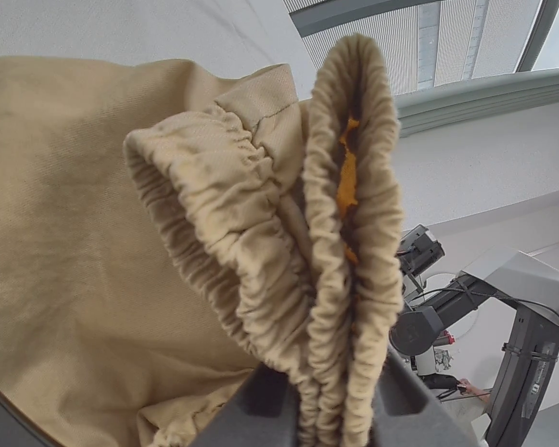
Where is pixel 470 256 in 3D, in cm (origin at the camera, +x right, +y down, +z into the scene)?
(175.8, 35.9, 191.6)

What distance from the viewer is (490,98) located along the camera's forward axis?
125.1cm

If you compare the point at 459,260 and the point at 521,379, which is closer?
the point at 521,379

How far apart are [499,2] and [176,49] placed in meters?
1.660

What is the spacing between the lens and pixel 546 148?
1209mm

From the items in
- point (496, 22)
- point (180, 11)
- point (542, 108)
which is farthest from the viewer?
point (542, 108)

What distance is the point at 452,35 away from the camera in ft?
3.110

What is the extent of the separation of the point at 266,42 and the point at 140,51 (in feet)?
1.470

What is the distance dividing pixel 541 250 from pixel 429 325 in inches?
107.93

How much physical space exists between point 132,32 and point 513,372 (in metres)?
0.576

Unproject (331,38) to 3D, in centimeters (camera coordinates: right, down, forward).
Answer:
(23.9, -96.2, 106.4)

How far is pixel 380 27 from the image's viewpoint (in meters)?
0.978

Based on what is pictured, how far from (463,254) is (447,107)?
141.1cm

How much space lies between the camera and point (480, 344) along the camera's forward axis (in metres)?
1.798

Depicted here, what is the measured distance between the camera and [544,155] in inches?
48.13

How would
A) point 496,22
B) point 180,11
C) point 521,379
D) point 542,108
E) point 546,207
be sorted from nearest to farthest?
point 521,379, point 180,11, point 496,22, point 542,108, point 546,207

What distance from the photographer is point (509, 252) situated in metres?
0.230

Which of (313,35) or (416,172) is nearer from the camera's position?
(313,35)

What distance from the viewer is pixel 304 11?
38.38 inches

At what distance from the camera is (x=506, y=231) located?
1799 mm

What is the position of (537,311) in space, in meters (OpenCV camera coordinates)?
(0.288, 0.115, 0.188)

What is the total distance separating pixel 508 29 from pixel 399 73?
79.6 centimetres

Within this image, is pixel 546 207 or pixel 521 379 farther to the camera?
pixel 546 207
